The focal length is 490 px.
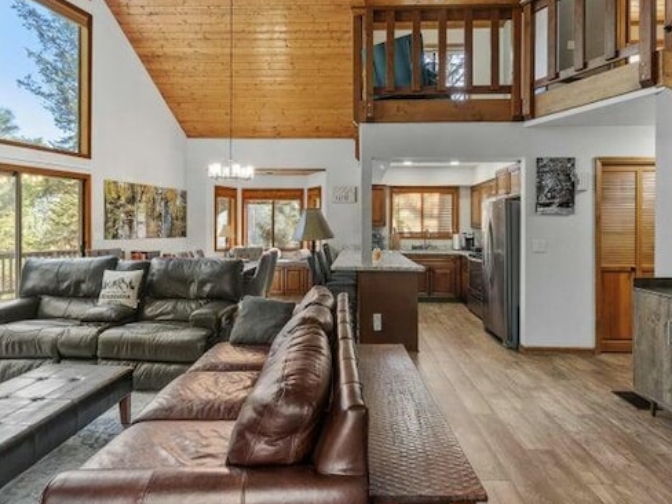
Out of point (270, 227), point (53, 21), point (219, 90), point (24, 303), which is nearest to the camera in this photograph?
point (24, 303)

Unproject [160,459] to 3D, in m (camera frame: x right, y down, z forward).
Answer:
(-0.63, 0.75, 1.78)

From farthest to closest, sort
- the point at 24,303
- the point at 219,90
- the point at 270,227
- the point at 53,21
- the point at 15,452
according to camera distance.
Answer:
the point at 270,227 → the point at 219,90 → the point at 53,21 → the point at 24,303 → the point at 15,452

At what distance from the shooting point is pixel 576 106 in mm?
4205

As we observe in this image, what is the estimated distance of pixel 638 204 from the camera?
16.3ft

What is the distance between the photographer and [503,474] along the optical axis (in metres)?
2.61

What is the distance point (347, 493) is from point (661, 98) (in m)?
3.83

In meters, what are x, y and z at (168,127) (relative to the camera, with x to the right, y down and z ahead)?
(-2.94, -2.19, 8.55)

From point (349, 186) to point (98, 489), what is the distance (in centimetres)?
791

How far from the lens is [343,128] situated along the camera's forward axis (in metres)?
8.89

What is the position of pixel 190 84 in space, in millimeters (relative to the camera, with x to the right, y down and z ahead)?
(-2426, -2797, 8119)

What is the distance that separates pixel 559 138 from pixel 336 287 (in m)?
2.80

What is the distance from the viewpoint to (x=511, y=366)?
459cm

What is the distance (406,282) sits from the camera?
16.3 ft

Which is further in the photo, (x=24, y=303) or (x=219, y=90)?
(x=219, y=90)

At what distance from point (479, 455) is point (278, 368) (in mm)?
1739

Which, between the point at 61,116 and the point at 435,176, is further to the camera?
the point at 435,176

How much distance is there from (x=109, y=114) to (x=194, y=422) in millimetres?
6214

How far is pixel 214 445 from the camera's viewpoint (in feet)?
6.20

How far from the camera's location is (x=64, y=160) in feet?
20.4

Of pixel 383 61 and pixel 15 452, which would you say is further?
pixel 383 61

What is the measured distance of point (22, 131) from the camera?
18.9 feet

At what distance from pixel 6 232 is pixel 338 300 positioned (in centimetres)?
467
